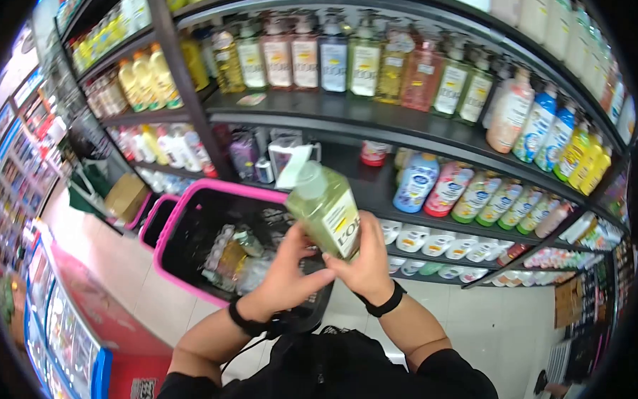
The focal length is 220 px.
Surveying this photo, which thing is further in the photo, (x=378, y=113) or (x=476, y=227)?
(x=476, y=227)

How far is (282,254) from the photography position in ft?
1.005

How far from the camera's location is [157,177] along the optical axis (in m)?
1.032

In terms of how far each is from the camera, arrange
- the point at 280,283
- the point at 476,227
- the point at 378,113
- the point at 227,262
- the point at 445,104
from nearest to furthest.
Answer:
the point at 280,283 < the point at 445,104 < the point at 378,113 < the point at 476,227 < the point at 227,262

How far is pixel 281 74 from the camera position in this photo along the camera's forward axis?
0.498 metres

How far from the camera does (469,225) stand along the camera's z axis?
68.7 centimetres

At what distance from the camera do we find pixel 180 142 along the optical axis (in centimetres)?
70.2

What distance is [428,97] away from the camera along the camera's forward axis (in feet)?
1.526

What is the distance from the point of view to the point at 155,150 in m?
0.778

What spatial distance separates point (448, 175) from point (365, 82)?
34.9 centimetres

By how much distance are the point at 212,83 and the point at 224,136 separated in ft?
0.729

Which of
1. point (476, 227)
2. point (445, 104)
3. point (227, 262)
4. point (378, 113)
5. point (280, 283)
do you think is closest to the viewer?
point (280, 283)

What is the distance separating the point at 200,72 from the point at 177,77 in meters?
0.144

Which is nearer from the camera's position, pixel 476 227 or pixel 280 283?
pixel 280 283

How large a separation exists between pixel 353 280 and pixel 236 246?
2.303ft

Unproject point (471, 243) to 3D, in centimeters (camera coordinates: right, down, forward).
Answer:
(70.7, 20.7, 81.9)

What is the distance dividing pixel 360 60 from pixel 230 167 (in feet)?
1.810

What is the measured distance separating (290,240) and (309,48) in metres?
0.433

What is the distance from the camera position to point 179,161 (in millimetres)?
777

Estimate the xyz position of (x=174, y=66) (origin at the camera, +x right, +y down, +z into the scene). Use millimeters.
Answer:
(-371, -345, 396)

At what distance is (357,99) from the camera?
0.530 metres

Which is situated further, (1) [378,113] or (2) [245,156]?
(2) [245,156]

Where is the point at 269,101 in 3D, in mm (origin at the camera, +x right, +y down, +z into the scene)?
(-140, -281, 571)
